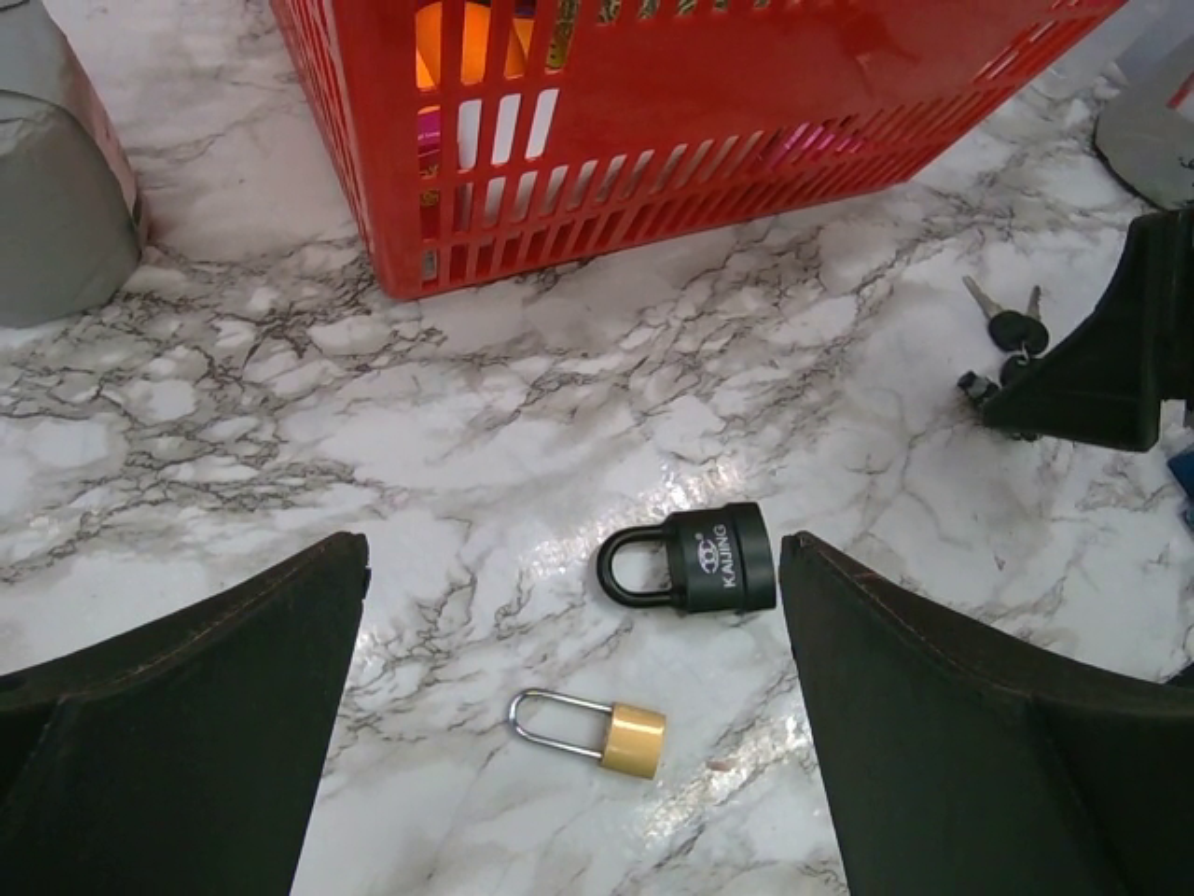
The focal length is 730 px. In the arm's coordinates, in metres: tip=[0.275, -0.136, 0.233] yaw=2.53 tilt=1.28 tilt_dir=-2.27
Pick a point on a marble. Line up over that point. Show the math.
Marble: pixel (250, 406)
Spot straight below the gripper: (472, 667)
Error right in the picture ~ -0.116 m
Error up in the picture ~ 0.120 m
Picture right, in the arm's axes = (cos(yaw), sin(yaw)) = (cos(2.53), sin(2.53)) = (-0.819, 0.574)
Picture up, in the arm's axes = (-sin(yaw), cos(yaw)) = (-0.574, -0.819)
Move = error right * picture right + error up * picture up = -0.116 * (-0.819, 0.574) + 0.120 * (-0.574, -0.819) = (0.026, -0.165) m
Target = tip + move = (0.275, -0.136) + (0.026, -0.165) = (0.301, -0.301) m
Distance to move = sqrt(0.026**2 + (-0.165)**2) = 0.167 m
Lined up before moving (within 0.02 m)? 0.167 >= 0.02, so no
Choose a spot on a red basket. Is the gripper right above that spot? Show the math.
Red basket: pixel (715, 112)
Spot straight below the gripper: (472, 667)
Error right in the picture ~ 0.080 m
Error up in the picture ~ 0.224 m
Picture right, in the arm's axes = (cos(yaw), sin(yaw)) = (cos(2.53), sin(2.53)) = (-0.819, 0.574)
Picture up, in the arm's axes = (-sin(yaw), cos(yaw)) = (-0.574, -0.819)
Move = error right * picture right + error up * picture up = 0.080 * (-0.819, 0.574) + 0.224 * (-0.574, -0.819) = (-0.194, -0.138) m
Target = tip + move = (0.275, -0.136) + (-0.194, -0.138) = (0.081, -0.274) m
Distance to move = sqrt((-0.194)**2 + (-0.138)**2) = 0.238 m
Lined up (within 0.02 m)? 0.238 >= 0.02, so no
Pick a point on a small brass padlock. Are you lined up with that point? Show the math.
Small brass padlock: pixel (631, 747)
Spot straight below the gripper: (472, 667)
Error right in the picture ~ 0.074 m
Error up in the picture ~ -0.036 m
Picture right, in the arm's axes = (cos(yaw), sin(yaw)) = (cos(2.53), sin(2.53)) = (-0.819, 0.574)
Picture up, in the arm's axes = (-sin(yaw), cos(yaw)) = (-0.574, -0.819)
Move = error right * picture right + error up * picture up = 0.074 * (-0.819, 0.574) + (-0.036) * (-0.574, -0.819) = (-0.040, 0.072) m
Target = tip + move = (0.275, -0.136) + (-0.040, 0.072) = (0.235, -0.064) m
Distance to move = sqrt((-0.040)**2 + 0.072**2) = 0.082 m
Lined up (within 0.02 m)? 0.082 >= 0.02, so no
